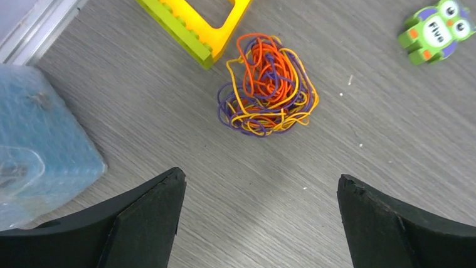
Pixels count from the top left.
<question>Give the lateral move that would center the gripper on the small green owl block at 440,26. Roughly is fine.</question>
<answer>Maybe 7 in right.</answer>
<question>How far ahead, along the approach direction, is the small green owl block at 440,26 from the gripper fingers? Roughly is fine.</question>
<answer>Approx. 7 in.</answer>
